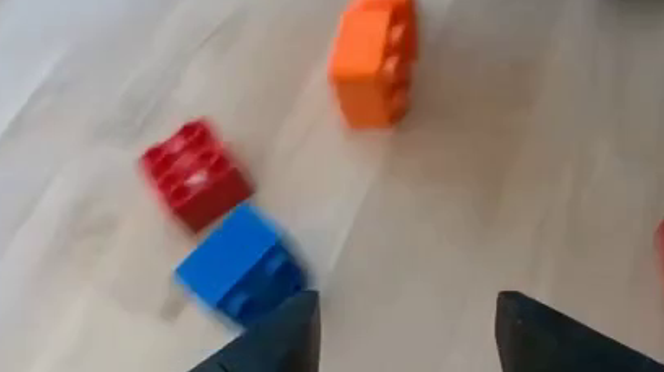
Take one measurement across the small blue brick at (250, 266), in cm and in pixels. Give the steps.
True span ≈ 2.9 cm
Endpoints: (212, 309), (280, 235)
Span in pixels = √((280 - 212)² + (309 - 235)²) = 100 px
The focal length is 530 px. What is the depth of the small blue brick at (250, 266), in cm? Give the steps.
Distance from the camera = focal length · true span / span in pixels = 530 · 2.9 / 100 = 15.4 cm
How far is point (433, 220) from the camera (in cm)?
18.7
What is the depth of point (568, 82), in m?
0.202
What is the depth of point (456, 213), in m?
0.186
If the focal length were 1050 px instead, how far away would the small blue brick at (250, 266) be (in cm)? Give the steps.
Distance from the camera = focal length · true span / span in pixels = 1050 · 2.9 / 100 = 30.4 cm
